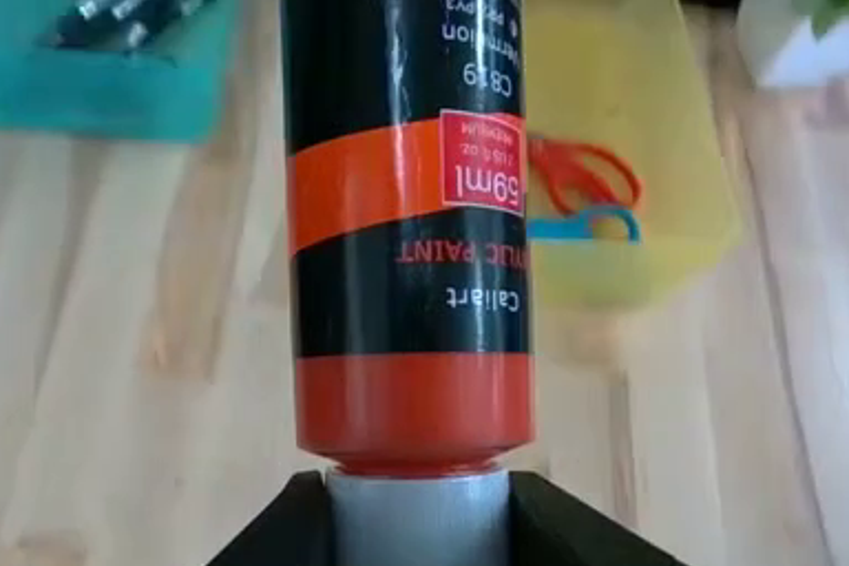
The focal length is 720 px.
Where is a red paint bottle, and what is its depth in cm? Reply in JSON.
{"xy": [403, 74], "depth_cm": 8.8}
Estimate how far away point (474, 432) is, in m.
0.090
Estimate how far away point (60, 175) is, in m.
0.422
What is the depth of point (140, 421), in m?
0.363
